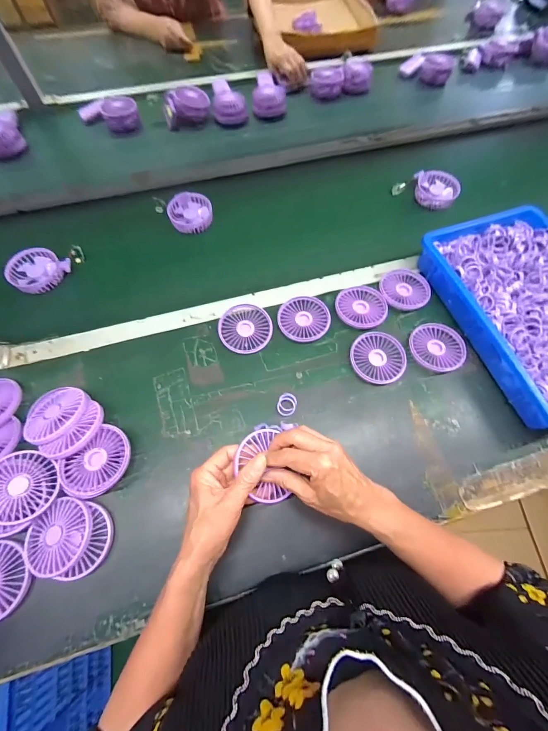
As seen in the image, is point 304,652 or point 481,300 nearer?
point 304,652

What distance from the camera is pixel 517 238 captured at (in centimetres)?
53.6

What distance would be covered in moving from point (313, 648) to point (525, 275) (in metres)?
0.61

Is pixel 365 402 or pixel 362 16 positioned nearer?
pixel 365 402

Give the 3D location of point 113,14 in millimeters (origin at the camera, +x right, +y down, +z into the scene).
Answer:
(-484, -1058, 910)

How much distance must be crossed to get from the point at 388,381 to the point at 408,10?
1.34 metres

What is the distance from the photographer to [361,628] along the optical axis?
23.0 cm

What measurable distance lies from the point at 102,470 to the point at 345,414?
348 mm

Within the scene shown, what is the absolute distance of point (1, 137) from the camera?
0.68 metres

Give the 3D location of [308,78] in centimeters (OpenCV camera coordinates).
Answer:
(9.7, -79.9, 83.9)

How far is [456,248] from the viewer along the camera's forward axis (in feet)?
1.72

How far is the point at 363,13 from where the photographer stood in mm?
924

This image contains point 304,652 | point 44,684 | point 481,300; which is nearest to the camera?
point 304,652

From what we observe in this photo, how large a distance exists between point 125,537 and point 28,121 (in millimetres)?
1123

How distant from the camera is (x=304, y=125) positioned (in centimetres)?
81.2

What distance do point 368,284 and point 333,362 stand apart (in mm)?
166

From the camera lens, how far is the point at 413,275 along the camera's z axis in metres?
0.55

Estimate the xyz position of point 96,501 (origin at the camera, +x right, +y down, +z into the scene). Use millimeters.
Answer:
(-240, 183, 407)

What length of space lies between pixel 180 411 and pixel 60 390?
183mm

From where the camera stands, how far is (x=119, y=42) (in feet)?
3.21

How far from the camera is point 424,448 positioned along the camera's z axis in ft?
1.47

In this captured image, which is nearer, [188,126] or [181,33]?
[188,126]

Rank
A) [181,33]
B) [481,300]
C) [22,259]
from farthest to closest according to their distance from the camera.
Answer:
[181,33] > [22,259] > [481,300]
